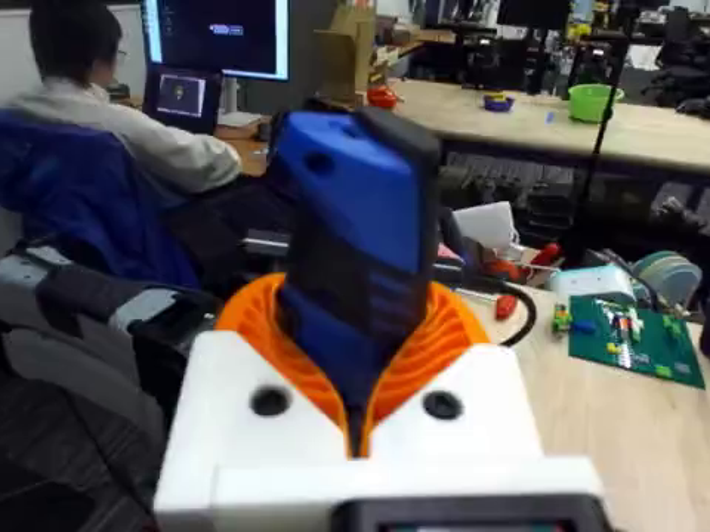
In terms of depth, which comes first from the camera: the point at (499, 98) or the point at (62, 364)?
The point at (62, 364)
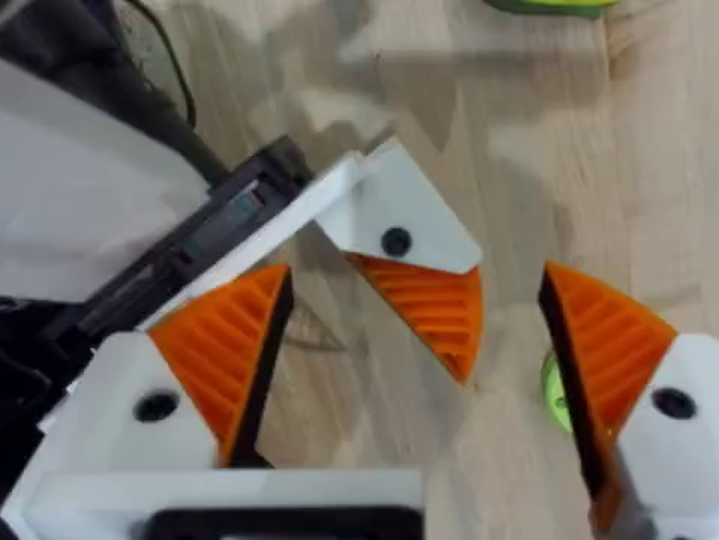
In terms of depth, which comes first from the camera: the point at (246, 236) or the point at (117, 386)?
The point at (117, 386)
